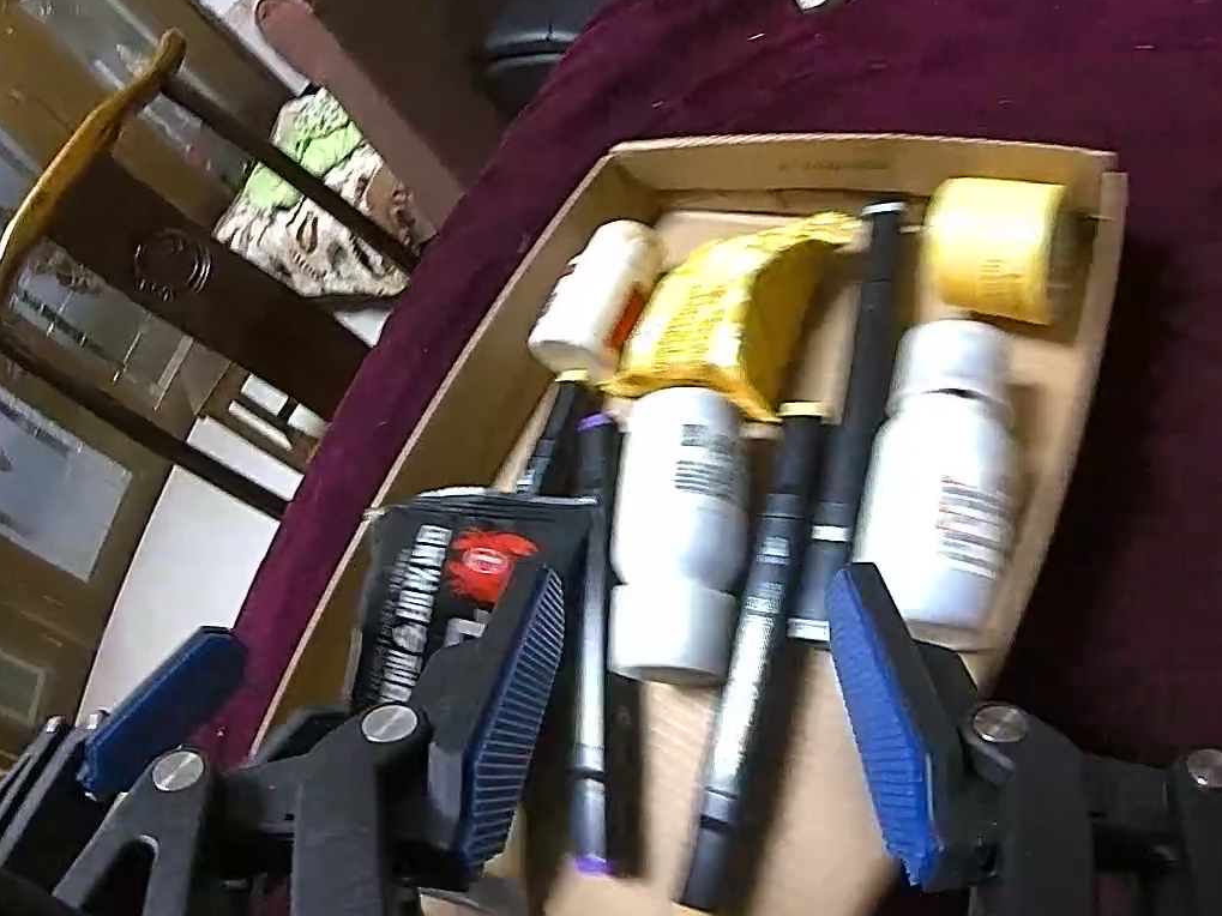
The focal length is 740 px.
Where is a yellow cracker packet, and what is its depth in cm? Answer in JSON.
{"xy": [724, 318], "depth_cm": 21.5}
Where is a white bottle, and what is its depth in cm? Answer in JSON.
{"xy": [938, 507], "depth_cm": 15.5}
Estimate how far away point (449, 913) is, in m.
0.186
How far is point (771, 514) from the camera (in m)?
0.190
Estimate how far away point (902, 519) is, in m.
0.159
